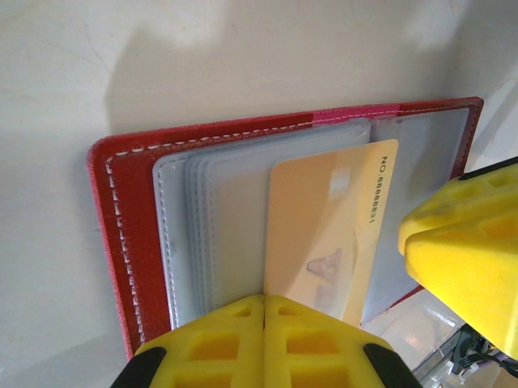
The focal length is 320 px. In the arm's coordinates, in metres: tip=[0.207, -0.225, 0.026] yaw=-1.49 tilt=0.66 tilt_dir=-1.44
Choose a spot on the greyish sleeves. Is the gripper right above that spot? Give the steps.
Greyish sleeves: at (218, 218)
Where the gripper would land: (243, 291)
Gap right in the picture ≈ -0.012 m
Gap up in the picture ≈ 0.035 m
Picture right, in the arm's axes = (cos(yaw), sin(yaw)) = (cos(-1.49), sin(-1.49)) = (0.081, -0.997)
Picture up, in the arm's axes = (-sin(yaw), cos(yaw)) = (0.997, 0.081)
Move = gap right × picture right + gap up × picture up = -0.012 × (0.081, -0.997) + 0.035 × (0.997, 0.081) = (0.034, 0.015) m
Target = tip + move = (0.207, -0.225) + (0.034, 0.015) = (0.241, -0.210) m
Length of the move = √(0.034² + 0.015²) = 0.037 m
Lined up (within 0.02 m)? 0.037 ≥ 0.02, so no
